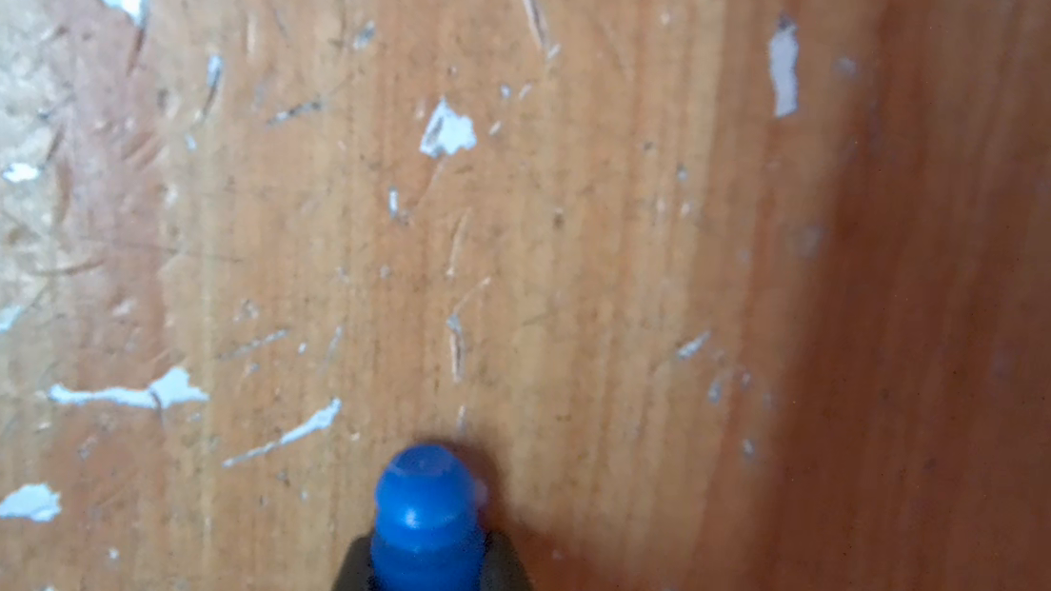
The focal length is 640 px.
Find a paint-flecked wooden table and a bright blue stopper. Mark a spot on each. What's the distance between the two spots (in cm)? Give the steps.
Paint-flecked wooden table: pixel (623, 142), depth ≈ 8.5 cm
Bright blue stopper: pixel (426, 553), depth ≈ 8.3 cm
Gap in the image plane ≈ 5.6 cm
Depth gap = 8.5 - 8.3 = 0.2 cm
Straight-line distance = √(gap in the image plane² + depth gap²) = √(5.6² + 0.2²) = 5.6 cm
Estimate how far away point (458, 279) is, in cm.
8.9
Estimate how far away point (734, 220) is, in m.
0.088
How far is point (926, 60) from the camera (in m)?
0.083
